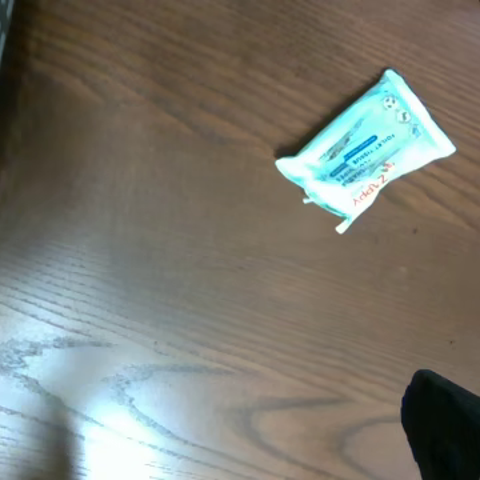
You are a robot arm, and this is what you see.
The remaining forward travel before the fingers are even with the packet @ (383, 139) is 26.9 cm.
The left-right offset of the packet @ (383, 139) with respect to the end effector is 14.8 cm to the right.
